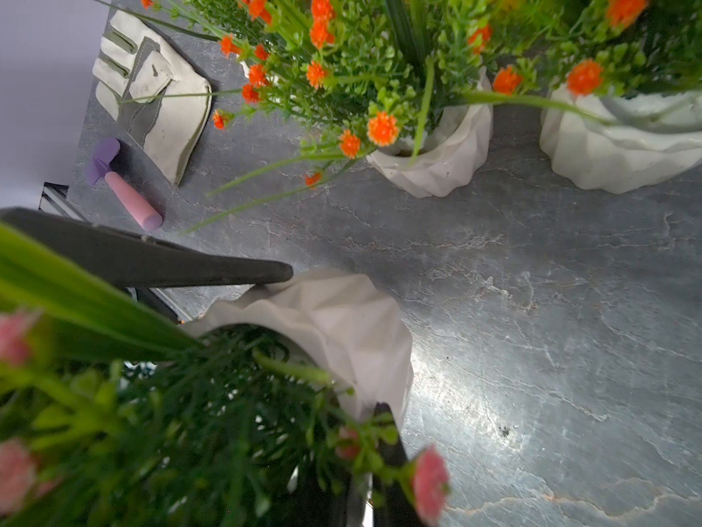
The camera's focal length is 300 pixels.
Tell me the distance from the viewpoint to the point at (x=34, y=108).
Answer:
Its depth is about 444 millimeters.
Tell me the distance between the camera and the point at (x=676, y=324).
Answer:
Its depth is about 185 millimeters.
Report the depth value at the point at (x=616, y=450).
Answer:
The depth is 198 millimeters.
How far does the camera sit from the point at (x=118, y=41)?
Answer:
Around 412 millimeters.
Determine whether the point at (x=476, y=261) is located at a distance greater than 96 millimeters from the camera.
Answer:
yes
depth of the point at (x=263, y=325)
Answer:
About 97 millimeters.
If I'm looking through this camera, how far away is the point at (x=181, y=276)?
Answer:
Looks like 98 millimeters.
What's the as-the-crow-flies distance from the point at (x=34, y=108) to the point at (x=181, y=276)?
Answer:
587 millimeters
